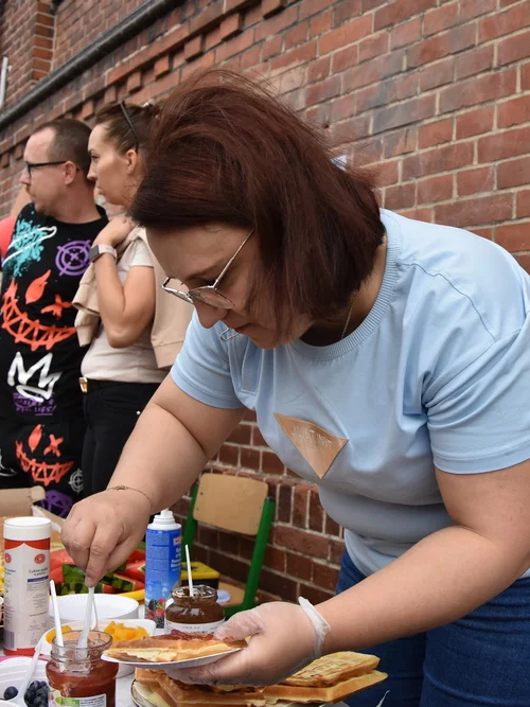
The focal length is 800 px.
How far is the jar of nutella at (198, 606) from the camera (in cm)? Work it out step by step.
Edge pixels: (164, 610), (224, 609)
Real span across the view ~ 9.8 cm
Span in pixels = sqrt((224 - 164)**2 + (610 - 609)**2) = 60 px
Distance from the camera = focal length * real span / span in pixels = 800 * 9.8 / 60 = 130.7 cm
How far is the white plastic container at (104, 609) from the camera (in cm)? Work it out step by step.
Edge pixels: (60, 609), (139, 607)
Real span across the view ~ 15.4 cm
Span in pixels = sqrt((139 - 60)**2 + (609 - 607)**2) = 79 px
Distance from the camera = focal length * real span / span in pixels = 800 * 15.4 / 79 = 155.9 cm
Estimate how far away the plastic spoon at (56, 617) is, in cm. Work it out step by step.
Edge pixels: (53, 581), (59, 646)
Real span across the view ~ 9.6 cm
Span in pixels = sqrt((59 - 53)**2 + (646 - 581)**2) = 65 px
Distance from the camera = focal length * real span / span in pixels = 800 * 9.6 / 65 = 118.2 cm
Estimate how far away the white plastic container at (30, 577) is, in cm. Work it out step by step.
Edge pixels: (27, 516), (27, 654)
Real span across the view ~ 25.3 cm
Span in pixels = 654 - 516 = 138 px
Distance from the camera = focal length * real span / span in pixels = 800 * 25.3 / 138 = 146.7 cm
